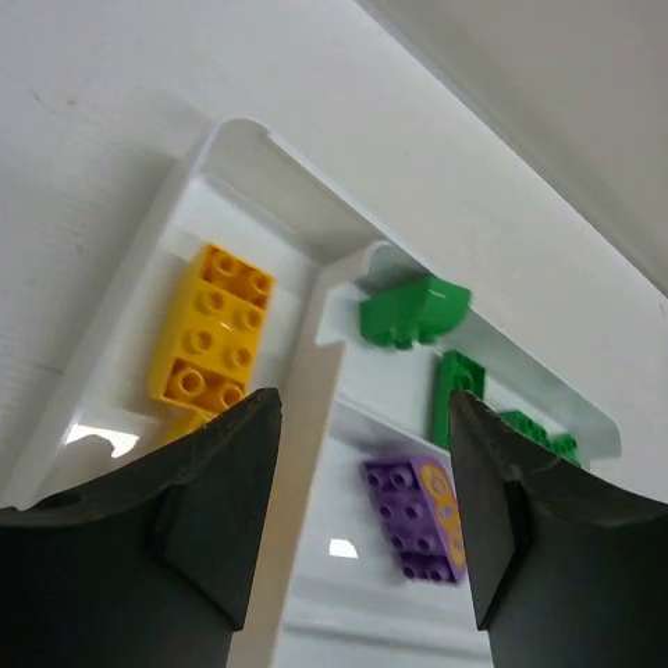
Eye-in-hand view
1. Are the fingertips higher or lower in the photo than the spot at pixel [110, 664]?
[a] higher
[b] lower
[a]
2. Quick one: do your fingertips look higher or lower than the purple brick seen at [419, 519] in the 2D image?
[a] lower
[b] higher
[b]
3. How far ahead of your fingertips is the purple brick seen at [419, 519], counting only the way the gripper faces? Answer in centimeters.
1.0 centimeters
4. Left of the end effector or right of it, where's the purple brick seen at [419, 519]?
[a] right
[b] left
[a]
